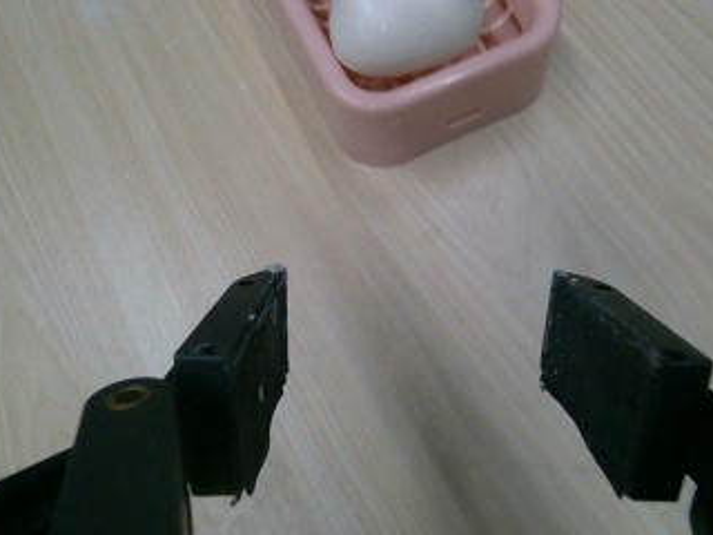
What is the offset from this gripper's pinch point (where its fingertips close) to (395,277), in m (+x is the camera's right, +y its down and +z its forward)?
(0.002, -0.003, 0.058)

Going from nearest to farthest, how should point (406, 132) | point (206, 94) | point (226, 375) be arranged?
point (226, 375), point (406, 132), point (206, 94)

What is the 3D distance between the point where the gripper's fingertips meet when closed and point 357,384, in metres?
0.060

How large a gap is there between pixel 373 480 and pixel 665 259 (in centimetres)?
12.2

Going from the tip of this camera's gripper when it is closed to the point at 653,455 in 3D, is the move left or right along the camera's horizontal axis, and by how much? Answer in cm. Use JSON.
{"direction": "right", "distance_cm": 3.2}

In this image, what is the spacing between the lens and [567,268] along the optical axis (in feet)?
0.540

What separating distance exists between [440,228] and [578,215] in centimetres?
4.9

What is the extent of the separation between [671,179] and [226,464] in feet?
0.575

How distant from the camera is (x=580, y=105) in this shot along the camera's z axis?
7.14 inches

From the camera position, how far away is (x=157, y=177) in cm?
19.1

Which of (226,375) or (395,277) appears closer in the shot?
(226,375)

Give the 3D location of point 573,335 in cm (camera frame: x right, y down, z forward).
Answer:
(4.0, 1.2, 8.7)

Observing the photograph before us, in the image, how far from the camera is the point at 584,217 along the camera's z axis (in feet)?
0.554

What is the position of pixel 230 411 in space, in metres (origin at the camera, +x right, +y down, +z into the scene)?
(-0.018, 0.020, 0.069)

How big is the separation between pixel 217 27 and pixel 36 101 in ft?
0.271

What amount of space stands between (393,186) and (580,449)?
0.108 metres

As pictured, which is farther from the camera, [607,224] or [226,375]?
[607,224]

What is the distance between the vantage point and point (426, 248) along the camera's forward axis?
172 mm

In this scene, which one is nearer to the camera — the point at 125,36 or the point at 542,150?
the point at 542,150

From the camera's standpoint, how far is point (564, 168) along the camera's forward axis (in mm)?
175

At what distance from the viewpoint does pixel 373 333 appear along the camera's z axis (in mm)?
165

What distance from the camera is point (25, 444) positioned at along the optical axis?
6.55 inches

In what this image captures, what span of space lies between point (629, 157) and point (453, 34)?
0.263 feet

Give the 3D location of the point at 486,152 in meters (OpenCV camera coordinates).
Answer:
(0.049, -0.043, 0.180)

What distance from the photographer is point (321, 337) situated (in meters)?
0.166

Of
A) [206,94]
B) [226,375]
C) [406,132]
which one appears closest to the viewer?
[226,375]

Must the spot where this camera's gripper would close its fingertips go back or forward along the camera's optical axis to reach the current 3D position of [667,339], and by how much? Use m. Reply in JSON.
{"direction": "back", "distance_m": 0.042}
